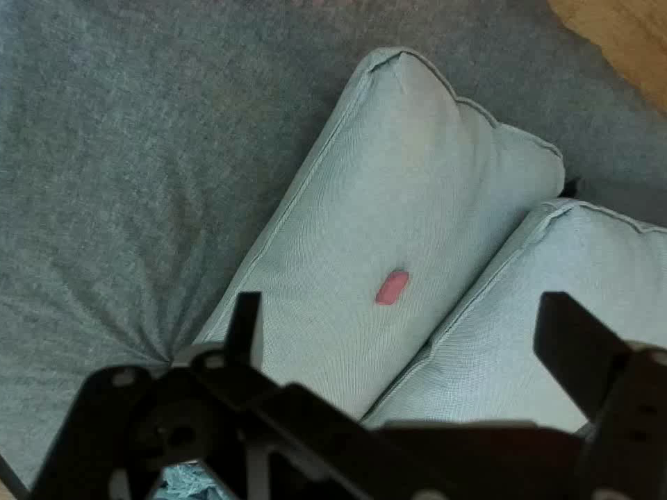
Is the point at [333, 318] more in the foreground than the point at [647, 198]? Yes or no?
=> yes
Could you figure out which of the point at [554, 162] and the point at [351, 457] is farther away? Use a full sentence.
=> Of the point at [554, 162] and the point at [351, 457], the one with the larger depth is the point at [554, 162].
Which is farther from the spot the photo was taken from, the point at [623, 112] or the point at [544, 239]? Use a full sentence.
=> In terms of distance to the camera, between the point at [623, 112] and the point at [544, 239] the larger belongs to the point at [623, 112].
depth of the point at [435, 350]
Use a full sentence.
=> The point at [435, 350] appears at a camera distance of 75 centimeters.
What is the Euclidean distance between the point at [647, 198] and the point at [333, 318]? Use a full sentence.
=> The direct distance between the point at [647, 198] and the point at [333, 318] works out to 55 centimeters.
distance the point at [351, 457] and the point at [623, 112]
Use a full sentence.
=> The distance separating the point at [351, 457] and the point at [623, 112] is roughly 86 centimeters.
